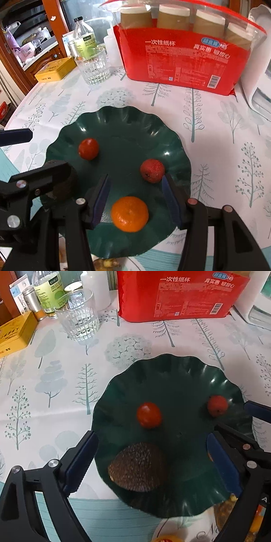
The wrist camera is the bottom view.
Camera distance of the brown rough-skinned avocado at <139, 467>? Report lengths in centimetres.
13.6 centimetres
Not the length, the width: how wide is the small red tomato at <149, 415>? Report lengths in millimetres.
31 millimetres
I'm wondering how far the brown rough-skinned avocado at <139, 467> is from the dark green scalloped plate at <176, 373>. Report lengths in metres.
0.154 metres
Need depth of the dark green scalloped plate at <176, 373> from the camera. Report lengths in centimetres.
23.6 centimetres
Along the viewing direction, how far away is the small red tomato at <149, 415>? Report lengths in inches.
7.4 inches
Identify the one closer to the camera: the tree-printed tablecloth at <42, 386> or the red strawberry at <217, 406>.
The red strawberry
